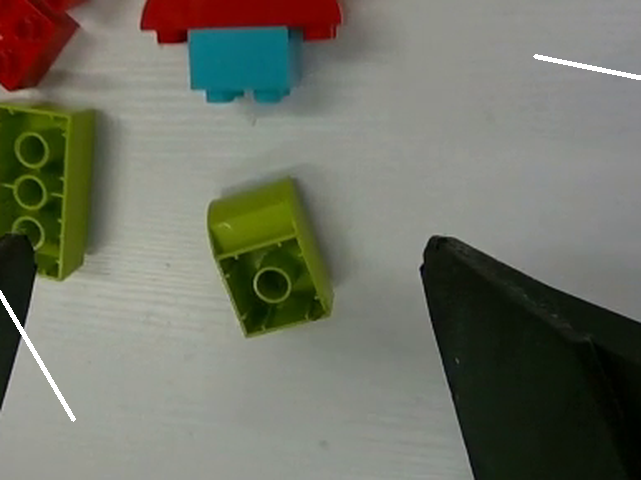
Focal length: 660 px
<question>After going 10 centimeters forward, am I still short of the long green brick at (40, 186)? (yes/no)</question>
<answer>No.</answer>
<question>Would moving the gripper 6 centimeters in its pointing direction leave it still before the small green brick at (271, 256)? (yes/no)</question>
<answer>No.</answer>
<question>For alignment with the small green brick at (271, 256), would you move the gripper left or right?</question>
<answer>Right.</answer>
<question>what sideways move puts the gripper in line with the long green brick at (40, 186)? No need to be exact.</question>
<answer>7 centimeters left.</answer>
